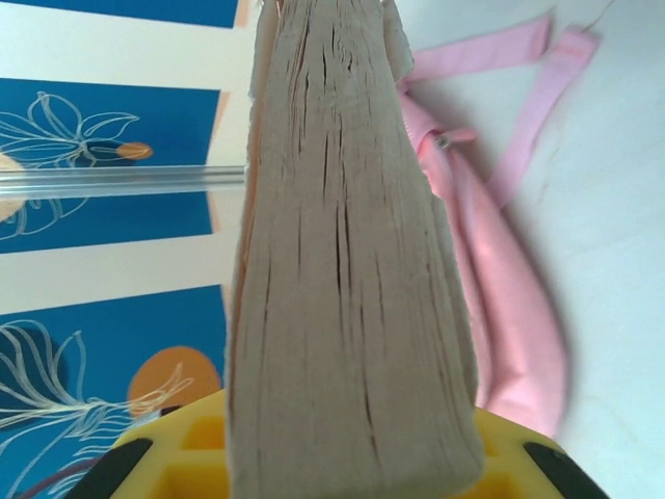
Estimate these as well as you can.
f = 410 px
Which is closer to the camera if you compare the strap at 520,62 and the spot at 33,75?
Looks like the strap at 520,62.
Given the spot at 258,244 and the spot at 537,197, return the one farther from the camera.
My answer is the spot at 537,197.
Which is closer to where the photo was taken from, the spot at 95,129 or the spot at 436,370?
The spot at 436,370.
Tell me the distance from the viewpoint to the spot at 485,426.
Looks like 6.8 cm.
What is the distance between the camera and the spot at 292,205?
Roughly 6.7 cm from the viewpoint.
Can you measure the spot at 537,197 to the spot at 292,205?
About 26.9 cm.
